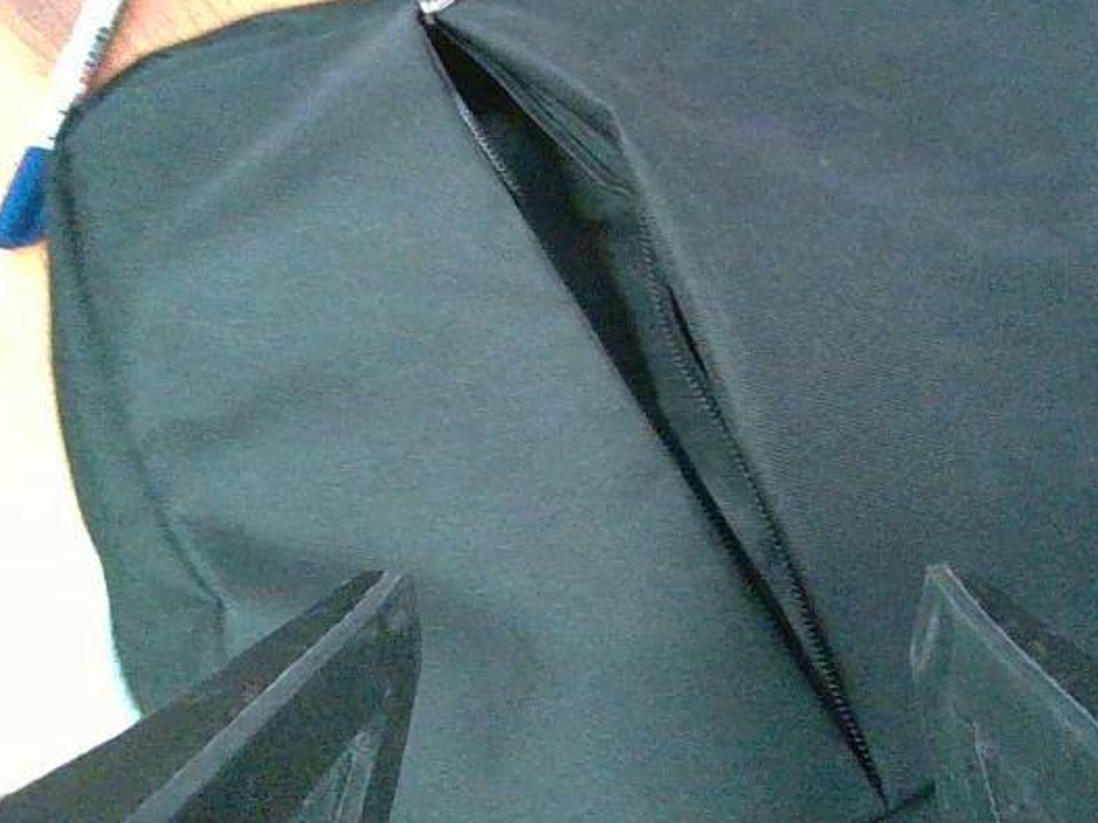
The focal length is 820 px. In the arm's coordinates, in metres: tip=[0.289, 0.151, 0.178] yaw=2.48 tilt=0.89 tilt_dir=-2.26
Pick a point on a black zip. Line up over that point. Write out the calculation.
Black zip: at (815, 646)
Spot straight below the gripper: (658, 651)
Error right in the picture: about 0.029 m
Error up in the picture: about 0.001 m
Picture right, in the arm's axes = (cos(yaw), sin(yaw)) = (cos(2.48), sin(2.48)) = (-0.789, 0.614)
Picture up, in the arm's axes = (-sin(yaw), cos(yaw)) = (-0.614, -0.789)
Move = error right * picture right + error up * picture up = 0.029 * (-0.789, 0.614) + 0.001 * (-0.614, -0.789) = (-0.023, 0.017) m
Target = tip + move = (0.289, 0.151) + (-0.023, 0.017) = (0.266, 0.168) m
Length of the move = sqrt((-0.023)^2 + 0.017^2) = 0.029 m
Already lined up (within 0.02 m)? 0.029 >= 0.02, so no
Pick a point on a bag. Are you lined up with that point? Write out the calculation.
Bag: at (719, 292)
Spot straight below the gripper: (658, 651)
Error right in the picture: about 0.010 m
Error up in the picture: about 0.065 m
Picture right, in the arm's axes = (cos(yaw), sin(yaw)) = (cos(2.48), sin(2.48)) = (-0.789, 0.614)
Picture up, in the arm's axes = (-sin(yaw), cos(yaw)) = (-0.614, -0.789)
Move = error right * picture right + error up * picture up = 0.010 * (-0.789, 0.614) + 0.065 * (-0.614, -0.789) = (-0.048, -0.045) m
Target = tip + move = (0.289, 0.151) + (-0.048, -0.045) = (0.241, 0.106) m
Length of the move = sqrt((-0.048)^2 + (-0.045)^2) = 0.066 m
Lined up (within 0.02 m)? 0.066 >= 0.02, so no
